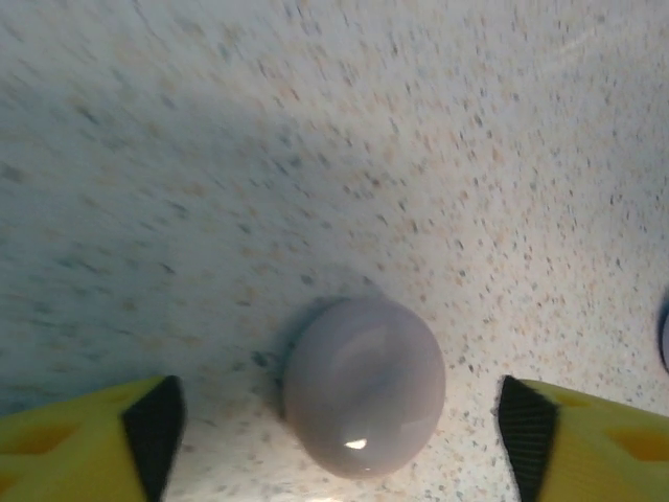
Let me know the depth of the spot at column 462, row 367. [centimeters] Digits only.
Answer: 15
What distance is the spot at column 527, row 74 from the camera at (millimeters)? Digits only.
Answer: 180
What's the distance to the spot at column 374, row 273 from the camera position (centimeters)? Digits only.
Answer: 13
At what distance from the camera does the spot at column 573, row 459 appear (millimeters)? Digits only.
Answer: 70
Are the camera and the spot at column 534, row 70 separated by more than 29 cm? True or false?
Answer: false
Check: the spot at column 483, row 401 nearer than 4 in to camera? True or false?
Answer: false
